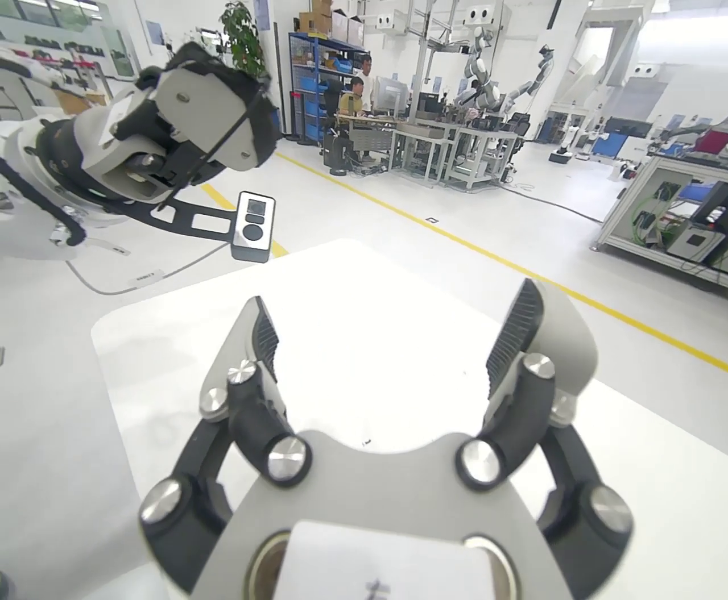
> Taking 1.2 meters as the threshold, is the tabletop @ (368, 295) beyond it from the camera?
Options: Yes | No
No
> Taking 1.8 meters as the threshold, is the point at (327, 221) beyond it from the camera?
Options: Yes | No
Yes
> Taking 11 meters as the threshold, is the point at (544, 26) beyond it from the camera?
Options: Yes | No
No
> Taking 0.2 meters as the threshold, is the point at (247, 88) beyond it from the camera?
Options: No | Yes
No
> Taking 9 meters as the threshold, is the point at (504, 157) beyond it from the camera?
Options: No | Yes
No
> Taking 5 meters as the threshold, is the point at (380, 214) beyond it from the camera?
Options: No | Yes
No
